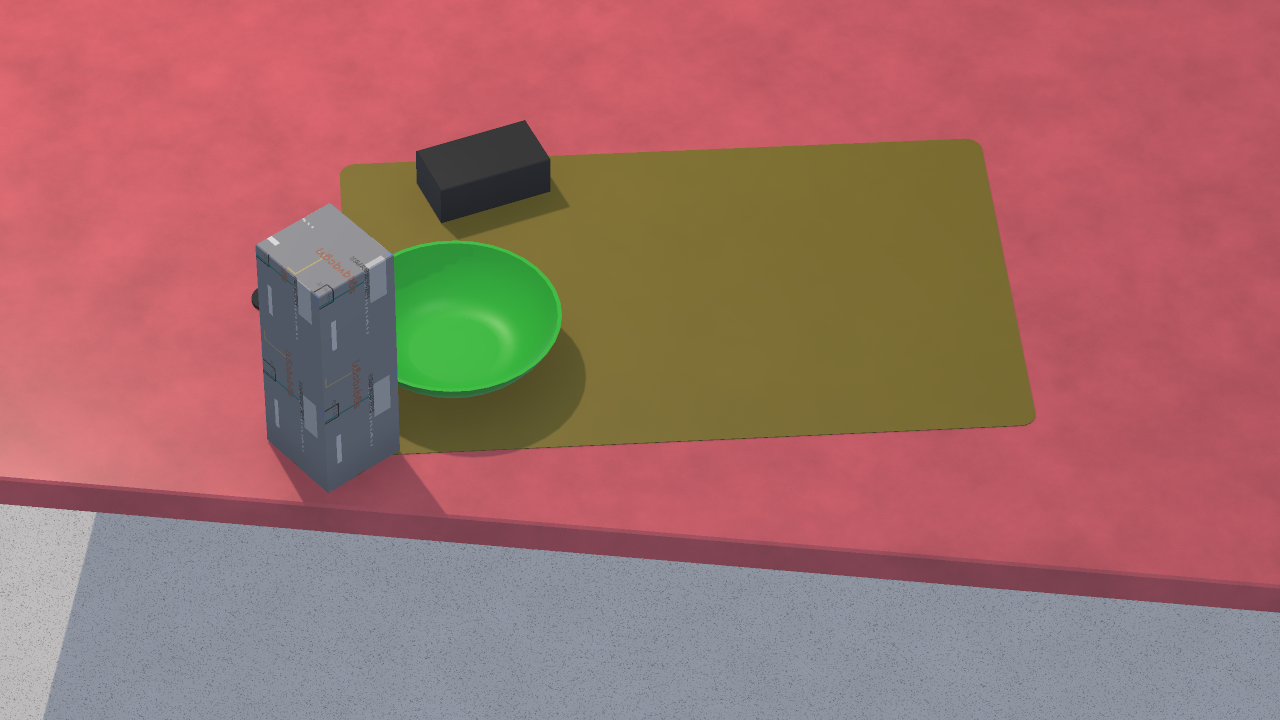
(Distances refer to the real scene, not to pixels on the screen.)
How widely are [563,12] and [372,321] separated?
1.787 ft

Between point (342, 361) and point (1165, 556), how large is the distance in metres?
0.602

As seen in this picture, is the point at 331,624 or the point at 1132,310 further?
the point at 331,624

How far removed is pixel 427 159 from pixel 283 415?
300 mm

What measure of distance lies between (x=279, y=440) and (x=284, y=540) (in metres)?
0.872

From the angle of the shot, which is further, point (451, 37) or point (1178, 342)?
point (451, 37)

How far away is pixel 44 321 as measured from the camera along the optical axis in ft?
10.793

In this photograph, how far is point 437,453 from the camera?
3199 millimetres

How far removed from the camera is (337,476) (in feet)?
10.378

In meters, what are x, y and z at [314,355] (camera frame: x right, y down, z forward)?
(-0.228, -0.003, 3.077)

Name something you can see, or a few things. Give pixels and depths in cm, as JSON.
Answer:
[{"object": "bowl", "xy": [470, 318], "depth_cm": 329.3}]

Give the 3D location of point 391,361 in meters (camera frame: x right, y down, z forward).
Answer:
(-0.177, 0.001, 3.130)

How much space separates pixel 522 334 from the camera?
3.274 m

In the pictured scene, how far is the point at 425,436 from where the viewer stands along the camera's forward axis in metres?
3.210

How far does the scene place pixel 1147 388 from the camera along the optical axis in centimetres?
325.9

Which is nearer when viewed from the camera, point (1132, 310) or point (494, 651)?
point (1132, 310)

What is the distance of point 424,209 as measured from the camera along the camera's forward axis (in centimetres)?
338.3

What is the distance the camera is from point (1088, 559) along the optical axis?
3.136m
